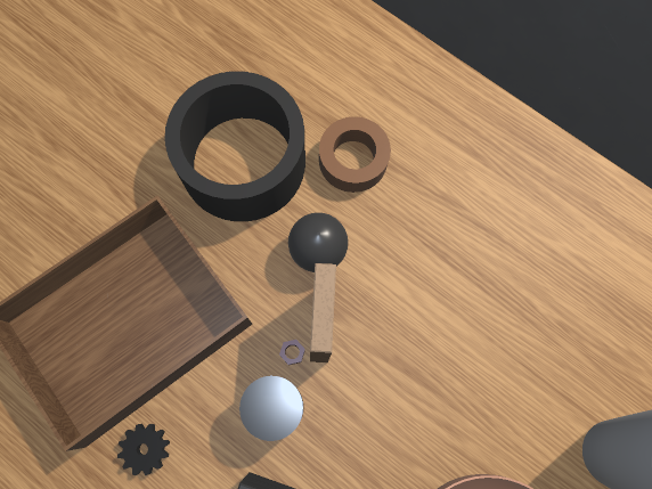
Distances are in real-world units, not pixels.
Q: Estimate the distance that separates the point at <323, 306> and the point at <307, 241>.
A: 6.7 cm
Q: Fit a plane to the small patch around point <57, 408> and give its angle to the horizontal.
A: 89°
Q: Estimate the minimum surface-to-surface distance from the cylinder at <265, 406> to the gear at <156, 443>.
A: 5.6 cm
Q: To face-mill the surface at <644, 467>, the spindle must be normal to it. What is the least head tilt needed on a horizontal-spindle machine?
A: 6°
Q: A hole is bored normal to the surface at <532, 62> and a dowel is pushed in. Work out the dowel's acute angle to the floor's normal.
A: 90°
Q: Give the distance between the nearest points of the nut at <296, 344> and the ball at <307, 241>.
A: 4.9 cm
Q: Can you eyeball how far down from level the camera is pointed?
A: 74°
